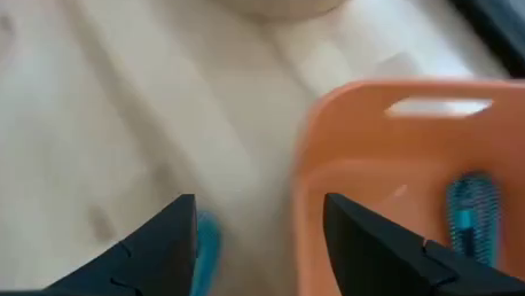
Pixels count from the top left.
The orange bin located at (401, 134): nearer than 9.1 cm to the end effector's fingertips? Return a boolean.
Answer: false
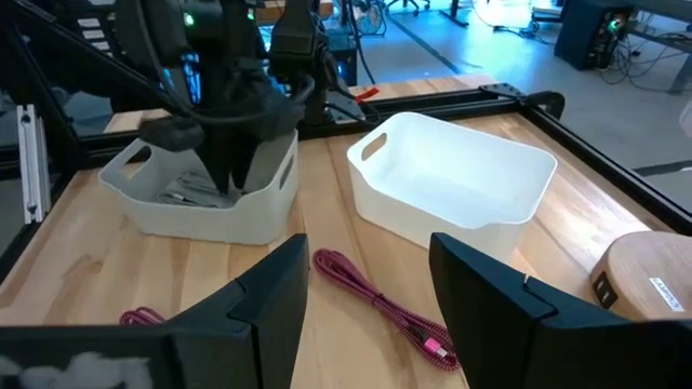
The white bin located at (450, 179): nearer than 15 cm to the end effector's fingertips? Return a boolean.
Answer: false
